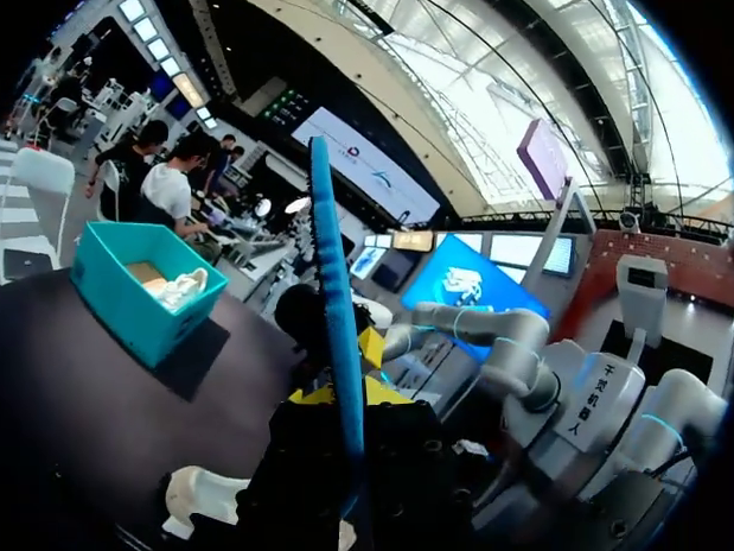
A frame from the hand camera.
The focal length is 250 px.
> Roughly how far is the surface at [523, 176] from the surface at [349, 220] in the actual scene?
About 4.79 meters.
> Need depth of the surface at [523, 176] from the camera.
About 4.20 meters.
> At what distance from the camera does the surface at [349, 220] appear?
About 7.10 meters.
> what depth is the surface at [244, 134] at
About 5.83 meters.
